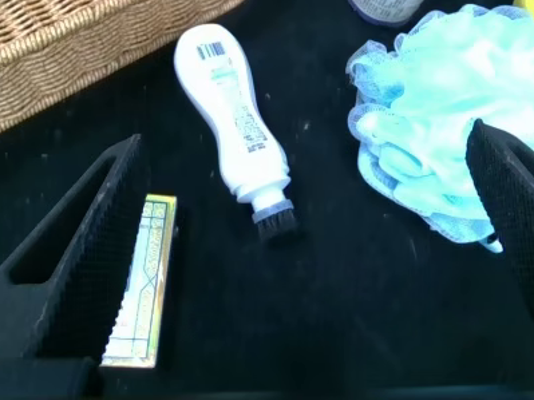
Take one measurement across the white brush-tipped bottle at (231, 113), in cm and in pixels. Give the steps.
Actual size ~ 14.6 cm
Edge pixels: (194, 28), (284, 231)
Size in the image = sqrt((284 - 194)**2 + (231 - 28)**2) = 222 px
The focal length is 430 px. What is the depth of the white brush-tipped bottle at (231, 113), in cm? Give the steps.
Depth = focal length * actual size / size in the image = 430 * 14.6 / 222 = 28.3 cm
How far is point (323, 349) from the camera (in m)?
0.264
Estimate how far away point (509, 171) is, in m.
0.099
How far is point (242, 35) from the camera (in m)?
0.336
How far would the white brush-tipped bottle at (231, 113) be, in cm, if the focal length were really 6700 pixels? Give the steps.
Depth = focal length * actual size / size in the image = 6700 * 14.6 / 222 = 440.6 cm
